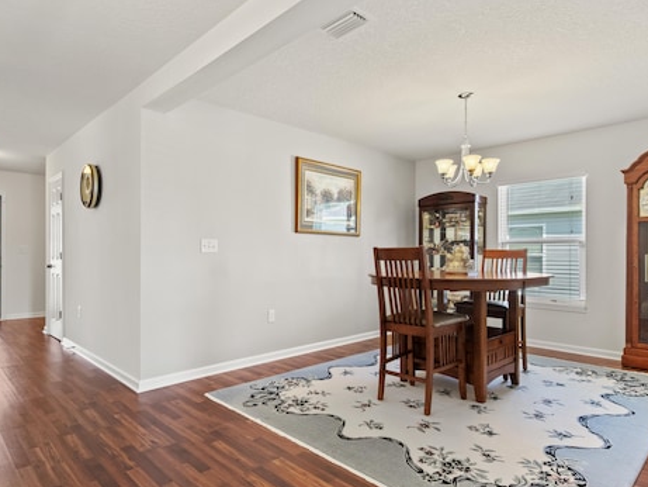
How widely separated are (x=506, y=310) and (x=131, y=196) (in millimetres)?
3307

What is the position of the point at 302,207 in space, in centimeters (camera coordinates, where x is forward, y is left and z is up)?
(438, 25, 38)

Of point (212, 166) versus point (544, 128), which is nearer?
point (212, 166)

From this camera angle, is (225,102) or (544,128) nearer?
(225,102)

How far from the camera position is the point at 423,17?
241 cm

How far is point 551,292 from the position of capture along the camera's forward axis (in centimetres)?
501

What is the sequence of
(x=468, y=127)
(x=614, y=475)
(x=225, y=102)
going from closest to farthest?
1. (x=614, y=475)
2. (x=225, y=102)
3. (x=468, y=127)

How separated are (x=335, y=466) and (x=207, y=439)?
0.75m

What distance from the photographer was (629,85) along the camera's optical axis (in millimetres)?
3567

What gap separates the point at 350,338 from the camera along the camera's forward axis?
496 centimetres

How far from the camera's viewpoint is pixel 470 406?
9.75 ft

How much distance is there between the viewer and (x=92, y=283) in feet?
12.5

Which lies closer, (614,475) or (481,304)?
(614,475)

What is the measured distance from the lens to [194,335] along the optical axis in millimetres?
3406

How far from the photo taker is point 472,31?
259 centimetres

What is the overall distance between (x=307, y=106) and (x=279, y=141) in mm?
565

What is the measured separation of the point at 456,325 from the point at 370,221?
2400 mm

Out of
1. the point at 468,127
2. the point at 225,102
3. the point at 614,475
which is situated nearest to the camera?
the point at 614,475

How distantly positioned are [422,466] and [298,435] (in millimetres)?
690

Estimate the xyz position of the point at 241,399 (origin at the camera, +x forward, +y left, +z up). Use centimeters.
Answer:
(291, 61, -113)

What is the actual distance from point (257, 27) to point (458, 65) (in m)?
1.58

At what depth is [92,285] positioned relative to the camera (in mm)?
3819

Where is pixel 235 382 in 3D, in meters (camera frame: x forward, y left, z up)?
(3.30, 0.74, -1.15)
